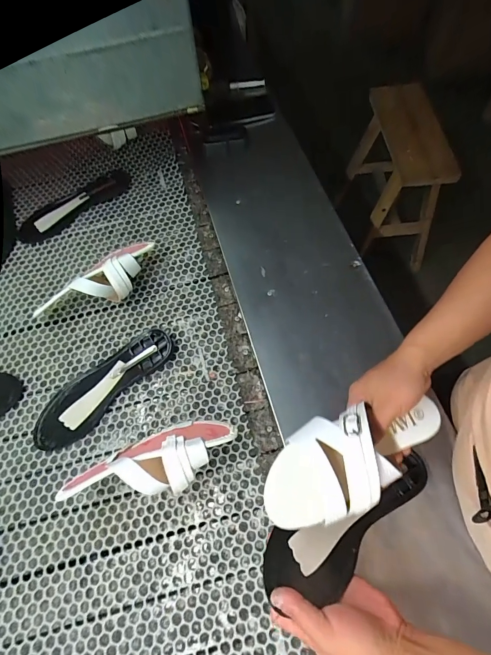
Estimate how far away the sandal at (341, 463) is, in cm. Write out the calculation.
Edge pixels: (264, 485), (438, 431)
Real span ≈ 19.9 cm
Span in pixels = √((438 - 264)² + (485 - 431)²) = 182 px
Focal length ≈ 340 px
Distance from the camera = focal length × real span / span in pixels = 340 × 19.9 / 182 = 37.2 cm
